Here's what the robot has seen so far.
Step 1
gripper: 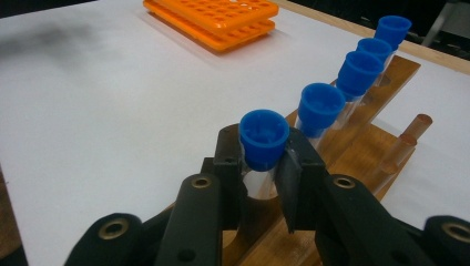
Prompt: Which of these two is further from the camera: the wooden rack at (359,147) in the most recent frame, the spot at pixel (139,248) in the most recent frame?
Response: the wooden rack at (359,147) in the most recent frame

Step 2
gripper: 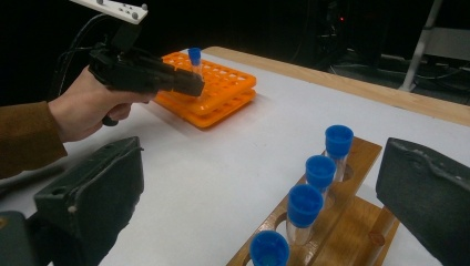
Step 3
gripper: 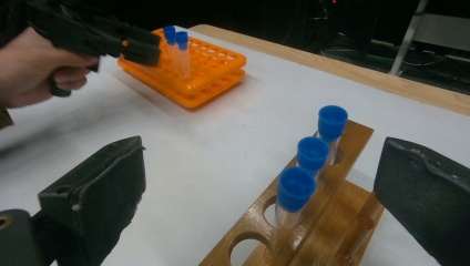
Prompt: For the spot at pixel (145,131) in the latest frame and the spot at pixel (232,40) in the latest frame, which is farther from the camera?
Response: the spot at pixel (232,40) in the latest frame

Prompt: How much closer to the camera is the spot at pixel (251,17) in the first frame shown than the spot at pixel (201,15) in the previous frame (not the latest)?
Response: 1.088 m

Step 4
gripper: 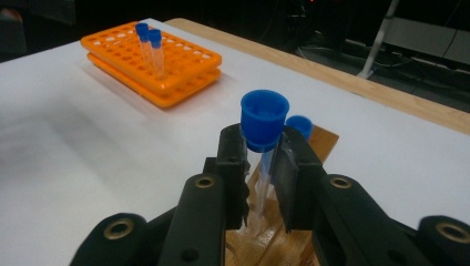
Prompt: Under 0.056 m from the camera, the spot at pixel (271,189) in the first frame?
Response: nope

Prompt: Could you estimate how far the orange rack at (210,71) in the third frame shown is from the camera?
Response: approx. 0.356 m

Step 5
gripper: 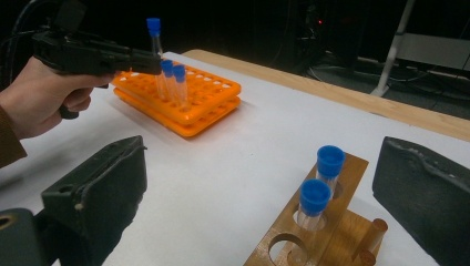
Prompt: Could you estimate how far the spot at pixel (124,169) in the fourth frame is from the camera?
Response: approx. 0.277 m

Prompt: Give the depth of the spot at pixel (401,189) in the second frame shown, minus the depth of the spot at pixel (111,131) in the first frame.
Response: -0.171 m

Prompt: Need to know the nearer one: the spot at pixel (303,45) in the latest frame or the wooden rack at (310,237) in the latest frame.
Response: the wooden rack at (310,237) in the latest frame

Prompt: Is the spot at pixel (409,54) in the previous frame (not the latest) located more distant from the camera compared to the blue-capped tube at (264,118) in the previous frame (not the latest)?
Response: yep

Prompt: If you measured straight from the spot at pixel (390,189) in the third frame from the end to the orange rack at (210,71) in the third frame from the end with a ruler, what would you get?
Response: approx. 0.310 m

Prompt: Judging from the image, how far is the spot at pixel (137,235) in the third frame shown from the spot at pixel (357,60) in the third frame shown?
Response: approx. 1.920 m

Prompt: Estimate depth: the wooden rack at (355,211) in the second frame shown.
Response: approx. 0.224 m

